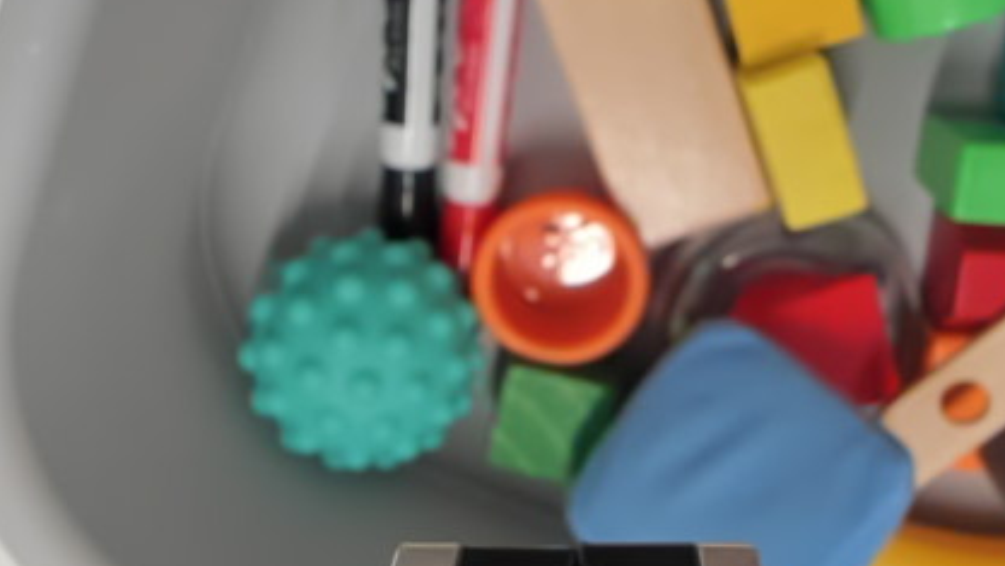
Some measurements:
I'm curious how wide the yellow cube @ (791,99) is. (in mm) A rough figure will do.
24 millimetres
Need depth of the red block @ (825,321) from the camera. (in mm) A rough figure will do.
350 millimetres
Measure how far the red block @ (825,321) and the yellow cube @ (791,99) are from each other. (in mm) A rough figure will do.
67 millimetres
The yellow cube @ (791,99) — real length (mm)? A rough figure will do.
45 millimetres
